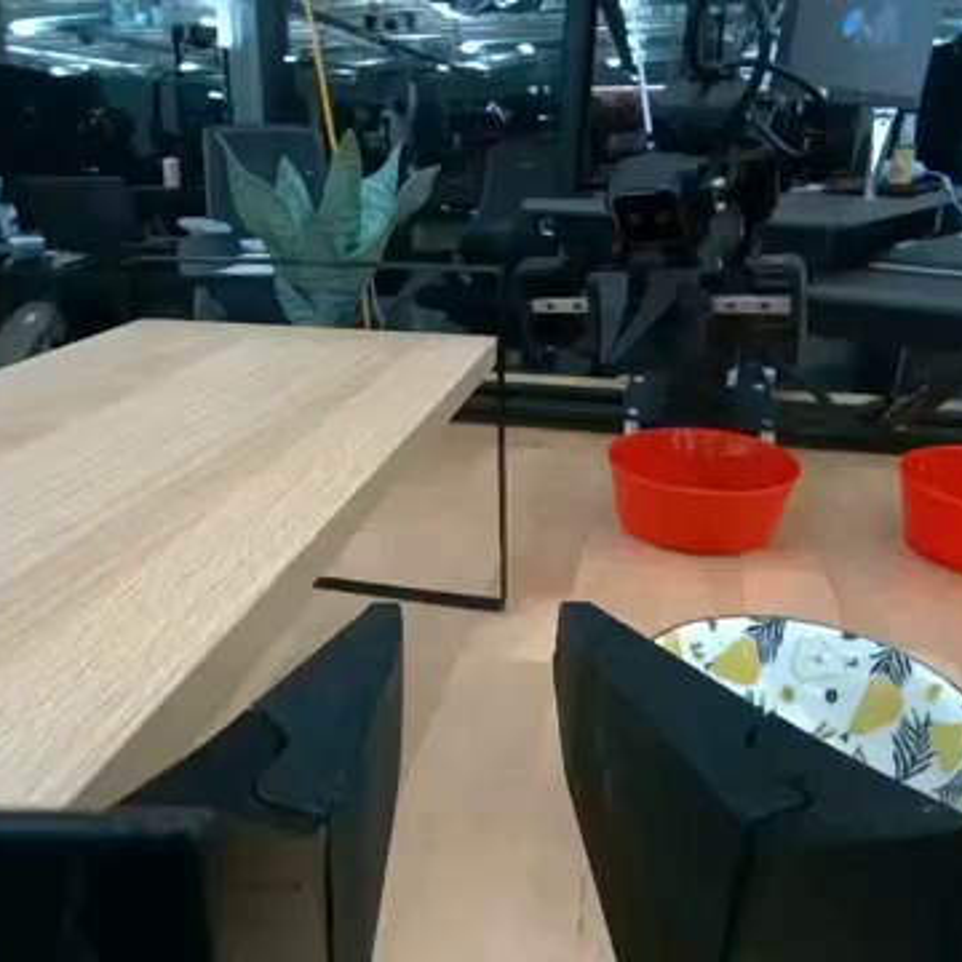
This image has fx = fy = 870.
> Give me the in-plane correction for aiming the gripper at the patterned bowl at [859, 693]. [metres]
right 0.169 metres, then down 0.137 metres
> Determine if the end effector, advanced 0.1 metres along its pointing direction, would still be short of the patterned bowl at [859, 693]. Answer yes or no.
yes
